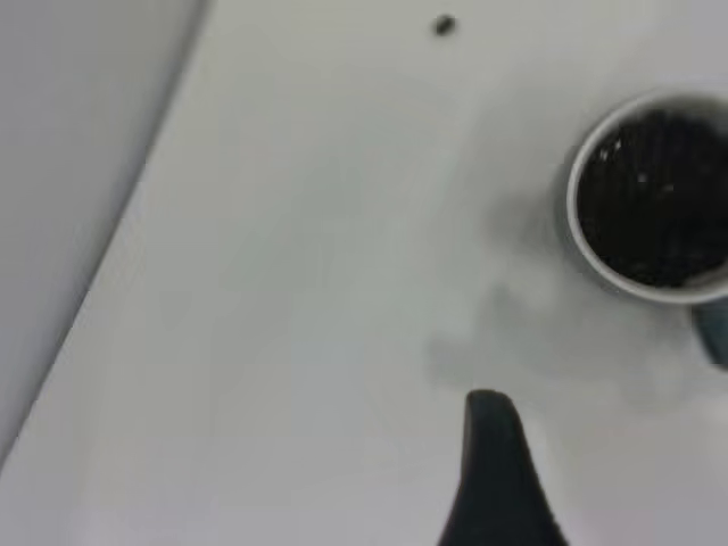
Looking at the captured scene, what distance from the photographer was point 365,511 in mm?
404

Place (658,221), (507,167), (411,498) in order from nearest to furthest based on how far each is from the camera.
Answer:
(658,221), (507,167), (411,498)

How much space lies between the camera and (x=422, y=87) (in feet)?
1.225

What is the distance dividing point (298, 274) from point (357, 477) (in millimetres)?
122

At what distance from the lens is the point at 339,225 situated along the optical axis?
39.4 cm

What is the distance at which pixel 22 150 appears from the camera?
0.370 metres

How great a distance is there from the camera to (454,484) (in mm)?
95

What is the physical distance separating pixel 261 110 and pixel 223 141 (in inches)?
1.18

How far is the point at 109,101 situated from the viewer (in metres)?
0.407

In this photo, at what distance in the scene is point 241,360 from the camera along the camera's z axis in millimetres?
421

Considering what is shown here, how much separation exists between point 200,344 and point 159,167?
0.366 feet

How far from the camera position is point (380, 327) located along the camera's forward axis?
0.392 metres

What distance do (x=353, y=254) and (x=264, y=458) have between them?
0.137 m

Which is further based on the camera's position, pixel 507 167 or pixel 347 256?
pixel 347 256

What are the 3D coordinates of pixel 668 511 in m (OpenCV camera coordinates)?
(0.149, 0.116, 0.355)

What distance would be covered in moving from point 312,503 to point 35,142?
0.833 ft

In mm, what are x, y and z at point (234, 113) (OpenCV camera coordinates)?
(-80, -99, 409)

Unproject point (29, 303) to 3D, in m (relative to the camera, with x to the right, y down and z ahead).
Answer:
(-0.209, 0.013, 0.429)

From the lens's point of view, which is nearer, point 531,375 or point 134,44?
point 531,375

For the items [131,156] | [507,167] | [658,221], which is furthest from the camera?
[131,156]

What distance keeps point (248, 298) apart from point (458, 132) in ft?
0.513

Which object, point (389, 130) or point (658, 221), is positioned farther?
point (389, 130)

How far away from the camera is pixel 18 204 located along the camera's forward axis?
38.4cm
